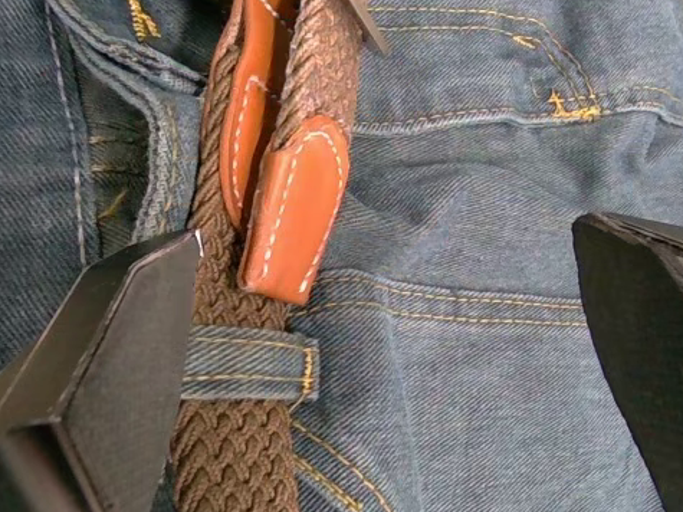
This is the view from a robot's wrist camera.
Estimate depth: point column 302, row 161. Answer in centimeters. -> 11.2
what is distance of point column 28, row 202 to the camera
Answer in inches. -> 4.4
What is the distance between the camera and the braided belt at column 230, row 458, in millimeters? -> 108
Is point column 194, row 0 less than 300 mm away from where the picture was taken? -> Yep
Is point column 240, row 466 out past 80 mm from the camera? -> Yep
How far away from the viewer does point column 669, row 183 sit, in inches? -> 7.9
